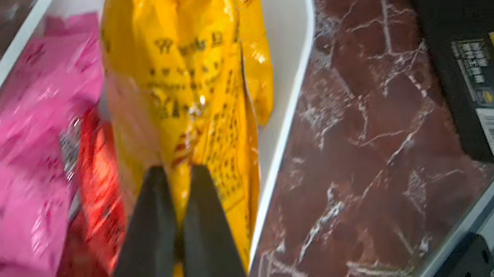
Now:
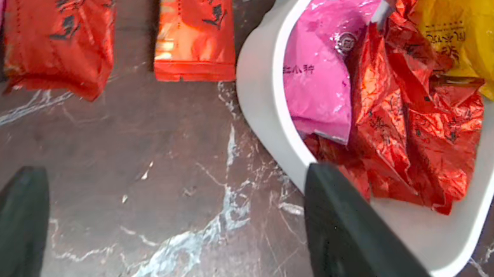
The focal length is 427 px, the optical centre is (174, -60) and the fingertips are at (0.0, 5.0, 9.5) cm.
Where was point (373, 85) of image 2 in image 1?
[96, 190]
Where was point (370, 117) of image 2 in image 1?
[102, 225]
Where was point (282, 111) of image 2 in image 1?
out of view
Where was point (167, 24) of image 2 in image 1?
out of view
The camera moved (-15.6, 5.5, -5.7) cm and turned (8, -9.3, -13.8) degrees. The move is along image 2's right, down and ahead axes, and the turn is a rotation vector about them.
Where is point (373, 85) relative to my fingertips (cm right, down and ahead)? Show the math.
In image 1: (96, 190)
Lens distortion: small
Without the rotation = (96, 190) rotated by (-8, 9.3, 13.8) degrees = (93, 248)
Shift in x = 93 - 373 = -280 px
Pixels from centre = 93 - 174 = -81 px
Depth = (focal length * move right - pixels from centre * move ahead) / shift = (427 * (-15.6) - (-81) * (-5.7)) / (-280) = (-6661.2 - 461.7) / (-280) = -7122.9 / (-280) = 25.4 cm
Right of the camera ~ 11.8 cm
Down from the camera ~ 8.1 cm
From the fingertips = (right, down, depth) - fingertips = (11.8, 8.1, 25.4) - (0.0, 5.0, 9.5) = (11.8, 3.1, 15.9) cm
Is that point where the fingertips would close? no
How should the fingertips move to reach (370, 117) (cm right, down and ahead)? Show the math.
In image 1: (102, 225)
Lens distortion: small
Without the rotation = (102, 225) rotated by (-8, 9.3, 13.8) degrees = (89, 290)
Shift in x = 89 - 370 = -281 px
Pixels from centre = 89 - 174 = -85 px
Depth = (focal length * move right - pixels from centre * move ahead) / shift = (427 * (-15.6) - (-85) * (-5.7)) / (-281) = (-6661.2 - 484.5) / (-281) = -7145.7 / (-281) = 25.4 cm
Right of the camera ~ 11.6 cm
Down from the camera ~ 9.8 cm
From the fingertips = (right, down, depth) - fingertips = (11.6, 9.8, 25.4) - (0.0, 5.0, 9.5) = (11.6, 4.8, 15.9) cm
Is that point where the fingertips would close? no
